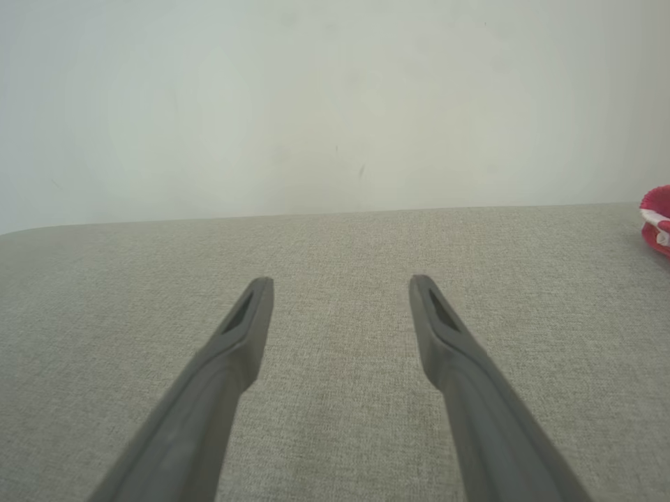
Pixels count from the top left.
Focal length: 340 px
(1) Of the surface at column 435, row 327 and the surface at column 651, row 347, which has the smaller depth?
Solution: The surface at column 435, row 327.
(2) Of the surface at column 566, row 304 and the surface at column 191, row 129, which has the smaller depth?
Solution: The surface at column 566, row 304.
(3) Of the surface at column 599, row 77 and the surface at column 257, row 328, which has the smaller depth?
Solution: The surface at column 257, row 328.
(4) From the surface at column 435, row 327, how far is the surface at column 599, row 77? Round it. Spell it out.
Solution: Forty-seven centimetres.
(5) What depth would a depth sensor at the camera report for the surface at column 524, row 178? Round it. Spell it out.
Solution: Forty-six centimetres.
